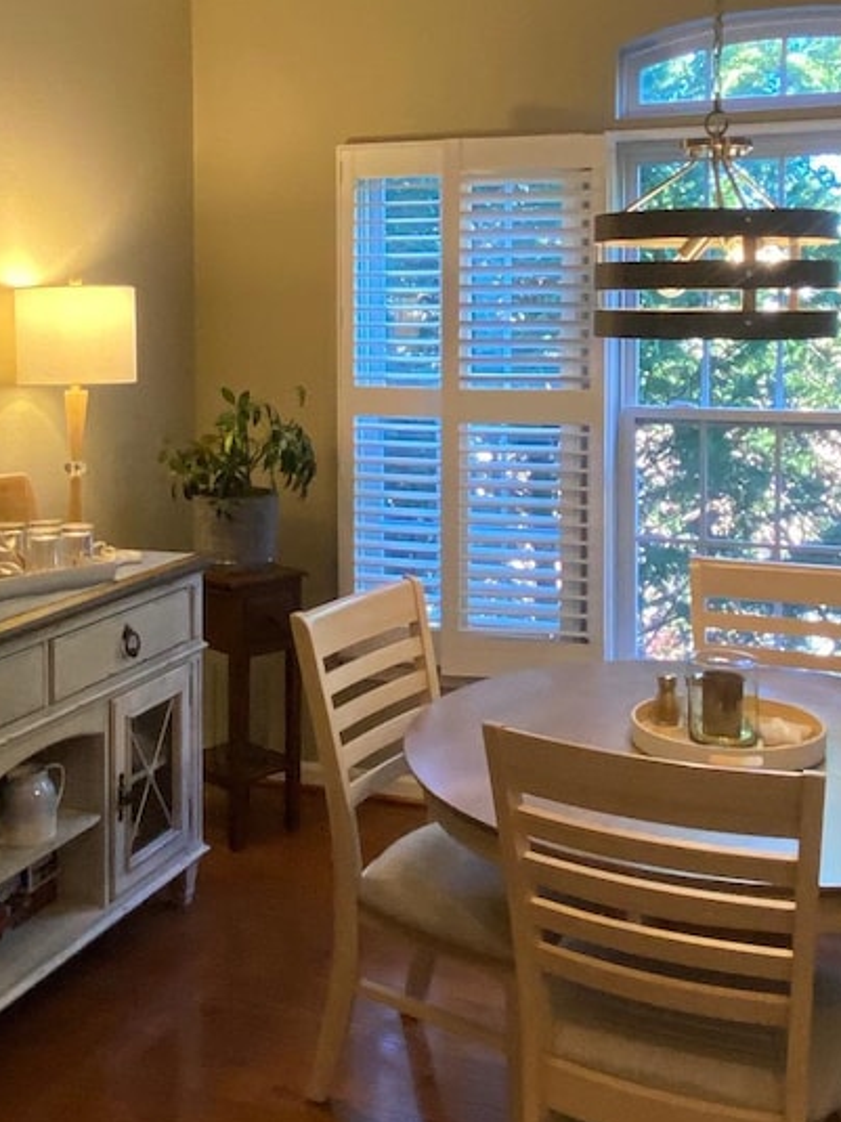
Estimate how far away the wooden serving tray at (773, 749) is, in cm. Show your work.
Edge pixels: (628, 723), (826, 737)
Real size ≈ 34.3 cm
Size in the image = √((826 - 628)² + (737 - 723)²) = 198 px
Focal length ≈ 1280 px
Depth = focal length × real size / size in the image = 1280 × 34.3 / 198 = 221.7 cm
